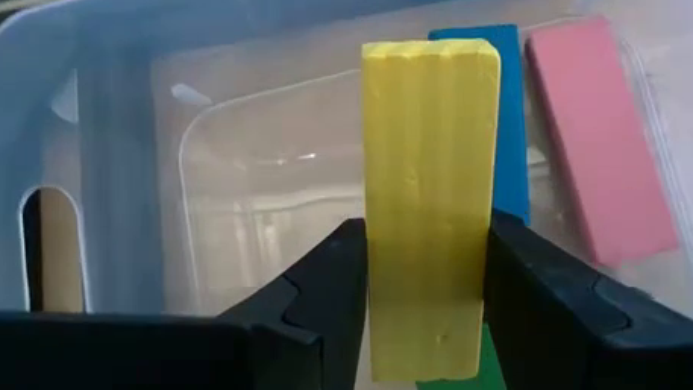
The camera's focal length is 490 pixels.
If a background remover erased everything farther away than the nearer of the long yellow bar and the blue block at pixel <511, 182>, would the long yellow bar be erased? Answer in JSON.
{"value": "no"}

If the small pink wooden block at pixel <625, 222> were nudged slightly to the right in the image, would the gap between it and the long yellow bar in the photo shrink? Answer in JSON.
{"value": "no"}

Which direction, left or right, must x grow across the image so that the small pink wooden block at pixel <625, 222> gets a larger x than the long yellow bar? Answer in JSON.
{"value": "right"}

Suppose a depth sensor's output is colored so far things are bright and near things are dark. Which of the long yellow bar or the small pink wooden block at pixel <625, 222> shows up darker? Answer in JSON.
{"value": "the long yellow bar"}

